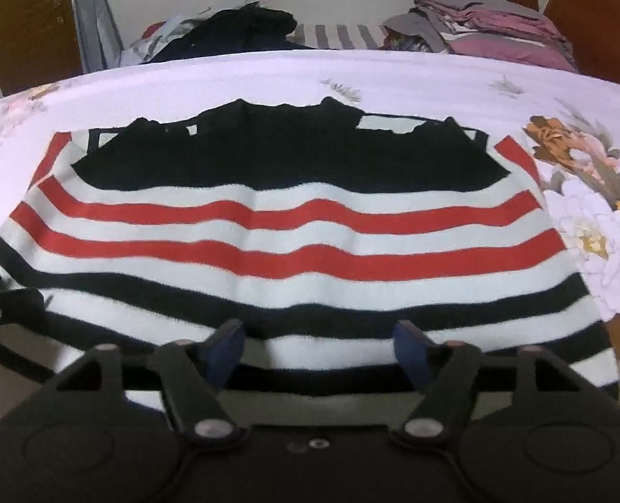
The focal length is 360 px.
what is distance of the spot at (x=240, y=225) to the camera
219mm.
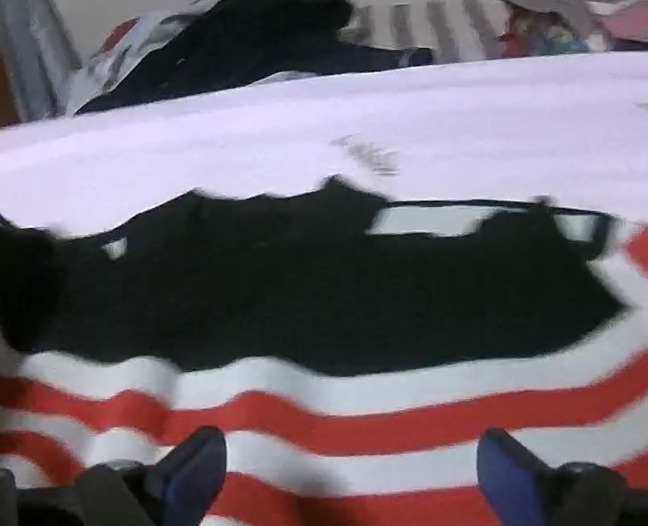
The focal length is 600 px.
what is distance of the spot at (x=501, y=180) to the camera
338mm.
